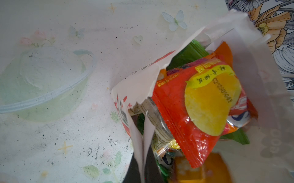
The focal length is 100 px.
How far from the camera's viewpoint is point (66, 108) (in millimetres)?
280

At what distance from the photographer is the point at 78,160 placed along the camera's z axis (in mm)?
270

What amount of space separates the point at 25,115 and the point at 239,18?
1.465 ft

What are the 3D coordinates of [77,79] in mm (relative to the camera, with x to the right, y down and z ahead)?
(-190, -23, 298)

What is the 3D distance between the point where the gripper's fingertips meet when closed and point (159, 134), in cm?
2.2

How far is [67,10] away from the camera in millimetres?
322

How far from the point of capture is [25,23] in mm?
287

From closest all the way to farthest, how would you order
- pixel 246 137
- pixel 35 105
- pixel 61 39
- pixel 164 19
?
pixel 246 137
pixel 35 105
pixel 61 39
pixel 164 19

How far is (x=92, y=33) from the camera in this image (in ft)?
1.083

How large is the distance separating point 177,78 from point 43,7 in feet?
1.456

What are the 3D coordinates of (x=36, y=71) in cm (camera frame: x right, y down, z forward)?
(-28.6, -4.1, 27.6)

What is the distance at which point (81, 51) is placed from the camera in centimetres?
31.3

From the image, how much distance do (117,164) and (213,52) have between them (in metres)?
0.338

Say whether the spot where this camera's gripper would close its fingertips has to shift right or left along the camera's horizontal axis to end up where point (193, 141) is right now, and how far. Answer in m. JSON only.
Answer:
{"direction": "right", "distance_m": 0.046}

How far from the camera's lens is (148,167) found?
0.065 metres

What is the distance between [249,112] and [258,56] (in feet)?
0.215

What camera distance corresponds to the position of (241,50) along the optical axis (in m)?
0.136

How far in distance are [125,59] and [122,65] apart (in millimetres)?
25

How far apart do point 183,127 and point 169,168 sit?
0.325ft

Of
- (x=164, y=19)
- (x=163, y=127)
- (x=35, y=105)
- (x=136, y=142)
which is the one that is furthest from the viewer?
(x=164, y=19)

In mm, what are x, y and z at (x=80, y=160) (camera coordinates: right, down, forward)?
(-165, 177, 271)

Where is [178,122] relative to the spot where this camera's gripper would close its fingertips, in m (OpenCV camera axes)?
(0.033, -0.022, -0.001)

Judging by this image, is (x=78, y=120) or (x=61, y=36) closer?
(x=78, y=120)

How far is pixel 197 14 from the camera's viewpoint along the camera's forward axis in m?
0.466

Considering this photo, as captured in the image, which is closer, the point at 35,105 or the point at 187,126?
the point at 187,126

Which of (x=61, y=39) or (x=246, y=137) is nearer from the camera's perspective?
(x=246, y=137)

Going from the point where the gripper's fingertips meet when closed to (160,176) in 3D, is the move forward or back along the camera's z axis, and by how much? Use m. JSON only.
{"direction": "back", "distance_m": 0.035}
